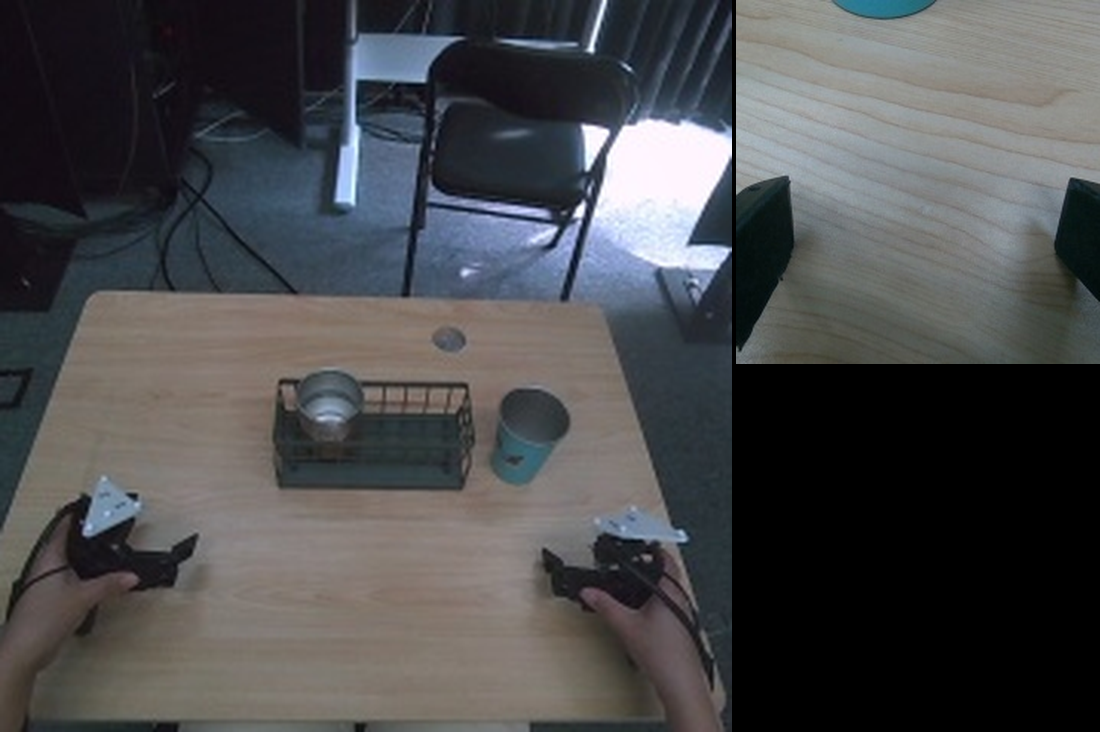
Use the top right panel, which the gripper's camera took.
<question>Looking at this photo, is the point at [949, 227] or the point at [938, 88] farther from where the picture was taken?</question>
<answer>Between the point at [949, 227] and the point at [938, 88], the one lying at greater depth is the point at [938, 88].</answer>
<question>If you stretched a string from the point at [949, 227] straight to the point at [1041, 21], how long would it be?</question>
<answer>The Euclidean distance from the point at [949, 227] to the point at [1041, 21] measures 10.9cm.</answer>
<question>How far do you reckon the point at [956, 323] is from the point at [1031, 300]?</question>
<answer>The estimated distance from the point at [1031, 300] to the point at [956, 323] is 2.3cm.</answer>
<question>Could you check which is nearer to the camera, the point at [967, 38] or the point at [1031, 300]?</question>
<answer>In the comparison between the point at [967, 38] and the point at [1031, 300], the closer to the camera is the point at [1031, 300].</answer>
<question>Compared with the point at [872, 32], is the point at [956, 323] closer to the camera? Reply YES or NO.</question>
<answer>YES.</answer>
<question>I'd like the distance from the camera to the point at [1041, 21].</question>
<answer>Along the camera's viewing axis, the point at [1041, 21] is 15.3cm out.</answer>
<question>Compute the norm of the vector from the point at [938, 88] to the point at [967, 38].</question>
<answer>The real-world distance between the point at [938, 88] and the point at [967, 38] is approximately 3.2cm.</answer>
